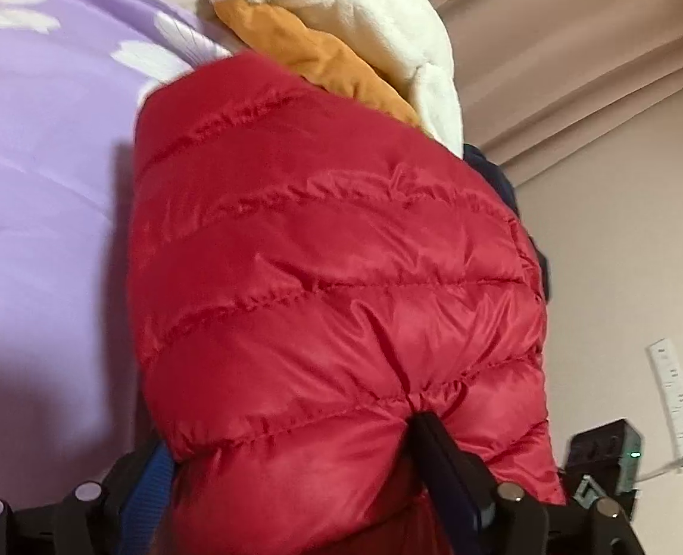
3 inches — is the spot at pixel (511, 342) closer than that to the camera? no
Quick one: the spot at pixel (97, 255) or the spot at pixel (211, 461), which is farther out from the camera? the spot at pixel (97, 255)
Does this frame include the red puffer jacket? yes
